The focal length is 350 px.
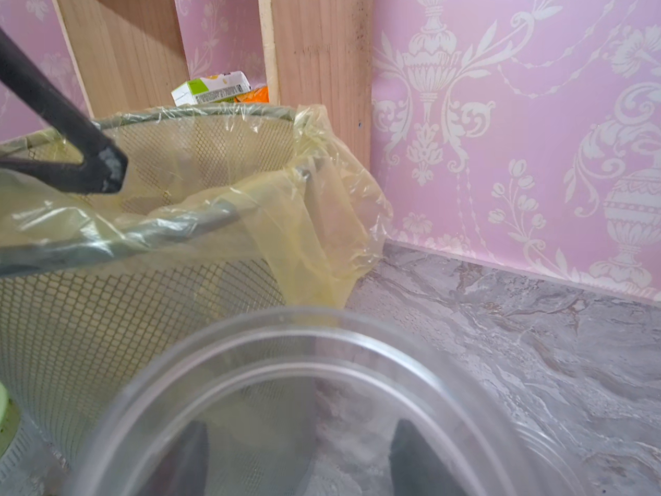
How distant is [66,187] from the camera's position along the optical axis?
0.121 meters

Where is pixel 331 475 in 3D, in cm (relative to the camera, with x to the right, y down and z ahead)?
(-0.1, 18.3, 30.8)

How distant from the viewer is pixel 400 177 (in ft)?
2.005

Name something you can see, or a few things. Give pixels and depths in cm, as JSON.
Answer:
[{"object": "bin", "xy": [118, 323], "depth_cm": 11.9}]

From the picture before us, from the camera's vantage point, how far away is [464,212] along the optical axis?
588mm

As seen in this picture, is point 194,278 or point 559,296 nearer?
point 194,278

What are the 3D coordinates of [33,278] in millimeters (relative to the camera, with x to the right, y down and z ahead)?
(-95, 9, 102)

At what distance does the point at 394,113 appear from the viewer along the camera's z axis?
1.863 feet

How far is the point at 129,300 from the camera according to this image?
0.117 m

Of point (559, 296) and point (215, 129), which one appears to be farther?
point (559, 296)

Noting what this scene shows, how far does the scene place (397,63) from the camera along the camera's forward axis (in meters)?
0.534

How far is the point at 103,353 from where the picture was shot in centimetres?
12.4

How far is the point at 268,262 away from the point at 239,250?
0.053ft

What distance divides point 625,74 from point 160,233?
0.534 meters

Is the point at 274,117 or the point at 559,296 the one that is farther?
the point at 559,296

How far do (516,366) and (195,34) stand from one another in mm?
765

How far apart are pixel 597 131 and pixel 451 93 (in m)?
0.179

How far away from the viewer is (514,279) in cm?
53.9
